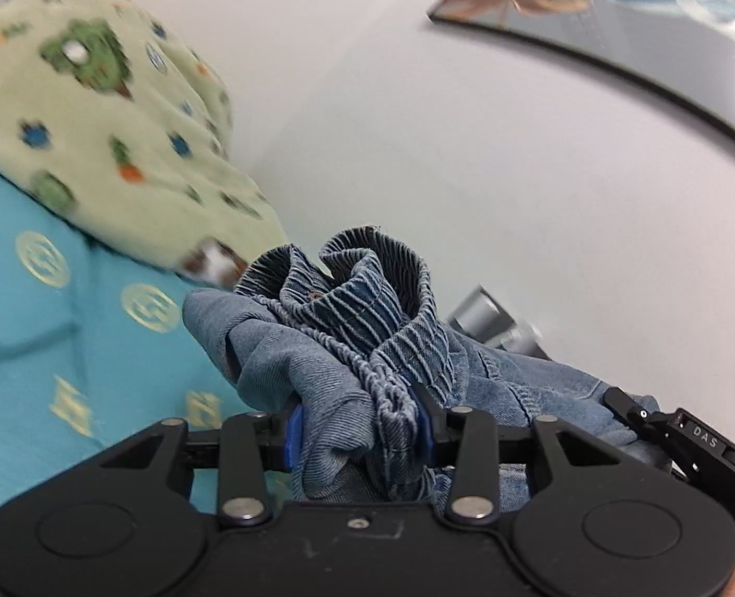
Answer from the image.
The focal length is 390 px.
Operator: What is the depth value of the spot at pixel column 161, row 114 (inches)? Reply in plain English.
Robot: Roughly 21.7 inches.
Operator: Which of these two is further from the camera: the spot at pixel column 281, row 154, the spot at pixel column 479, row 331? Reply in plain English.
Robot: That would be the spot at pixel column 281, row 154.
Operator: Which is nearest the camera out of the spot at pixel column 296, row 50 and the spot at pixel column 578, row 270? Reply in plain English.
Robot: Pretty sure it's the spot at pixel column 578, row 270.
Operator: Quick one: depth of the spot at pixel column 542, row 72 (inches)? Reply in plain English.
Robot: I'd say 24.5 inches.
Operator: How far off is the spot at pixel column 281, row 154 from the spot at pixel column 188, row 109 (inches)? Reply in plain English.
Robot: It's about 18.9 inches.
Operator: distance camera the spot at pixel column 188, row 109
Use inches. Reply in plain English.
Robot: Roughly 26.1 inches from the viewpoint.
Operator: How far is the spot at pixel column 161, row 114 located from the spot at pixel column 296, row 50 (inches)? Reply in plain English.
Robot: I'd say 26.2 inches.
